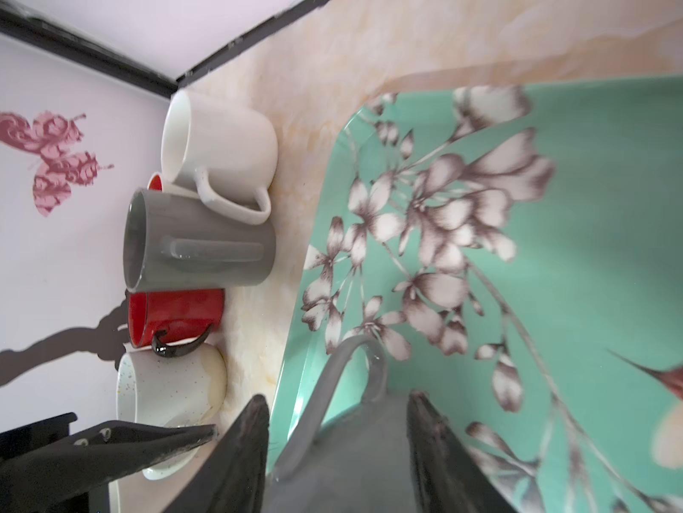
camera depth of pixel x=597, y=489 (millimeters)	122
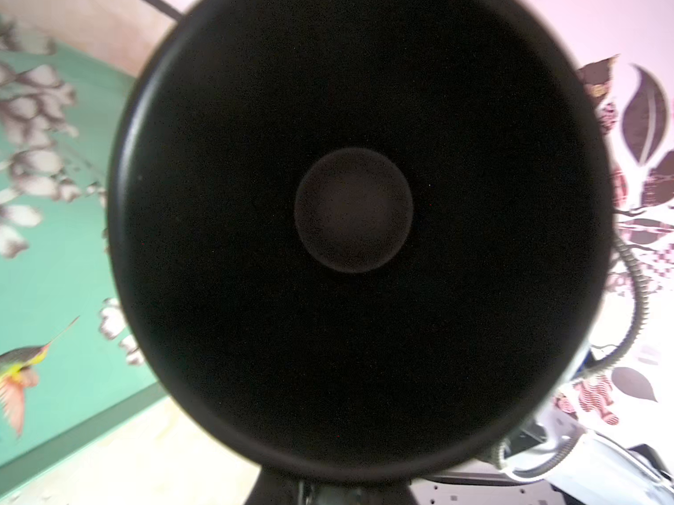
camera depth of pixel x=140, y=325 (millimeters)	60
